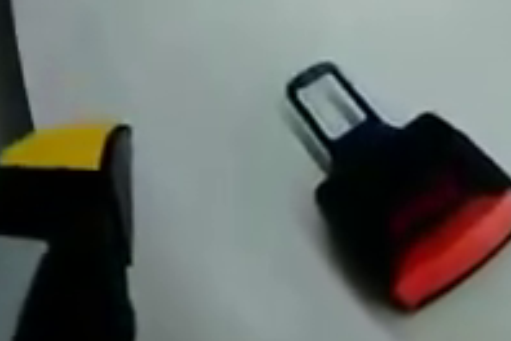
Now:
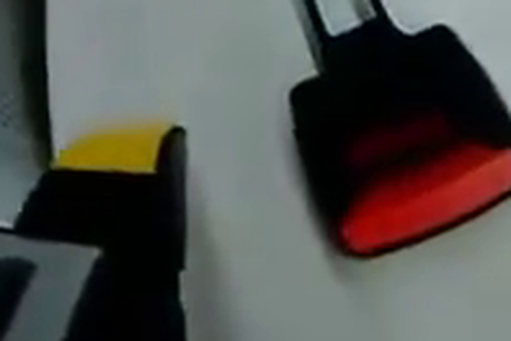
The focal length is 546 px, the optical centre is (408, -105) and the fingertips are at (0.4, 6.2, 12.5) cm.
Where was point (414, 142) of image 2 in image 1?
[435, 205]
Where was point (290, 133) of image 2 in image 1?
[321, 225]
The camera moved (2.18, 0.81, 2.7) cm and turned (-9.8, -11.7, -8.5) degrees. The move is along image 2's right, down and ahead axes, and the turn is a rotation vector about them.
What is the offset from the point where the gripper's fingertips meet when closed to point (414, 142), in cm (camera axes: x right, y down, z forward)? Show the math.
Match in image 1: (435, 205)
Lens distortion: large, but it has little effect on this depth
With the camera's turn undone = (435, 205) rotated by (9.8, 11.7, 8.5) degrees = (505, 105)
Disparity in x = 505 - 414 = 91 px
Pixels from centre = 505 - 408 = 97 px
Depth = (focal length * move right - pixels from centre * move ahead) / disparity = (546 * 2.18 - 97 * 2.7) / 91 = (1190.28 - 261.9) / 91 = 928.38 / 91 = 10.2 cm
Right of the camera: about 0.1 cm
Down from the camera: about 5.0 cm
From the fingertips = (right, down, depth) - fingertips = (0.1, 5.0, 10.2) - (0.4, 6.2, 12.5) = (-0.3, -1.2, -2.3) cm
Between the fingers? maybe
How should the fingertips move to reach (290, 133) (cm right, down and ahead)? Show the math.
Match in image 1: (321, 225)
Lens distortion: too large to triangulate
Estimated depth: about 13.7 cm
Right of the camera: about -3.2 cm
Down from the camera: about 6.5 cm
From the fingertips = (right, down, depth) - fingertips = (-3.2, 6.5, 13.7) - (0.4, 6.2, 12.5) = (-3.6, 0.3, 1.2) cm
Between the fingers? maybe
